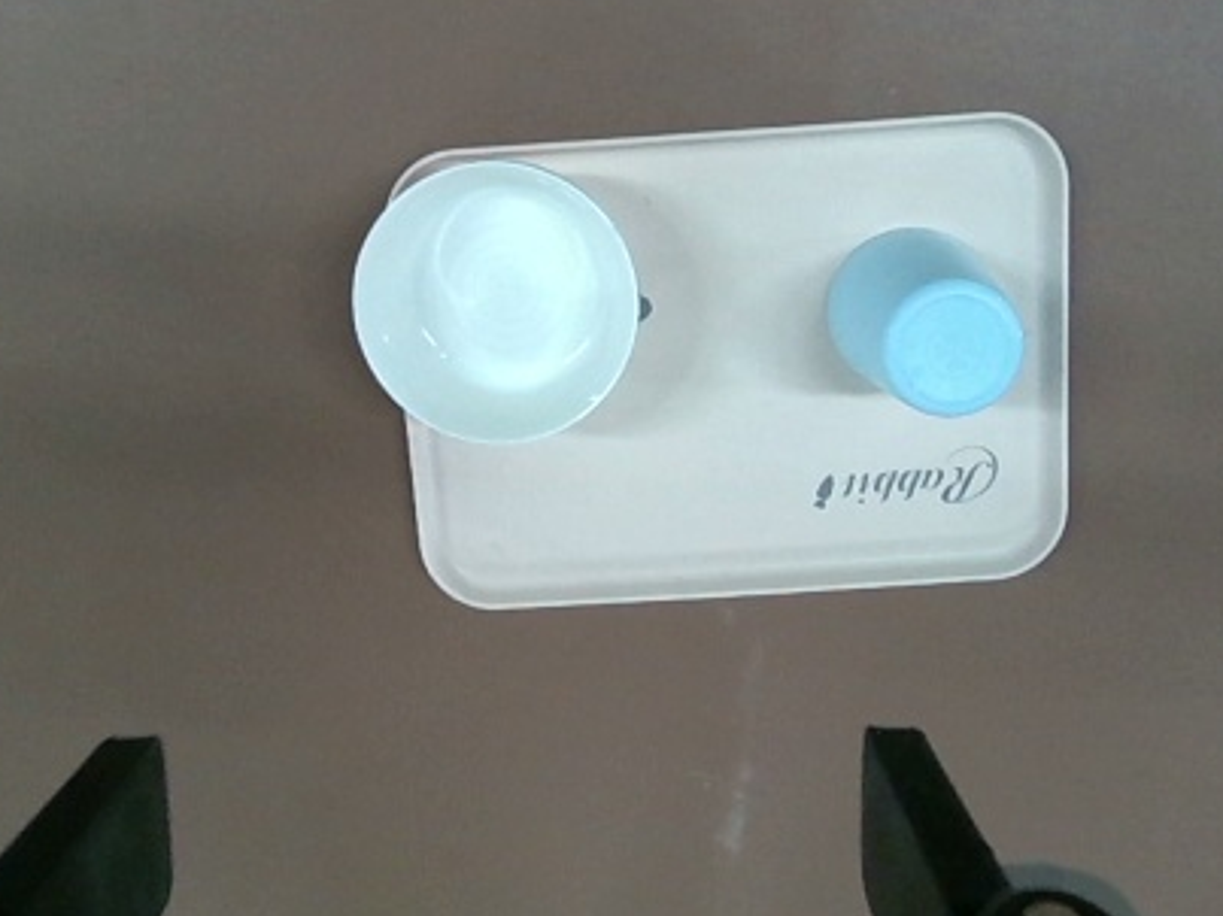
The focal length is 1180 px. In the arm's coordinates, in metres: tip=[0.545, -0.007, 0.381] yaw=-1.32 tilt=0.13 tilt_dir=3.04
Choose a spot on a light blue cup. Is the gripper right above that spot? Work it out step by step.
Light blue cup: at (921, 319)
Going straight down, the gripper lands at: (605, 289)
Offset right in the picture: about 0.123 m
Offset up in the picture: about -0.005 m
Picture right, in the arm's axes = (cos(yaw), sin(yaw)) = (cos(-1.32), sin(-1.32)) = (0.248, -0.969)
Picture up, in the arm's axes = (-sin(yaw), cos(yaw)) = (0.969, 0.248)
Move = offset right * picture right + offset up * picture up = 0.123 * (0.248, -0.969) + (-0.005) * (0.969, 0.248) = (0.026, -0.120) m
Target = tip + move = (0.545, -0.007) + (0.026, -0.120) = (0.571, -0.127) m
Distance to move = sqrt(0.026^2 + (-0.120)^2) = 0.123 m
Lined up (within 0.02 m)? 0.123 >= 0.02, so no
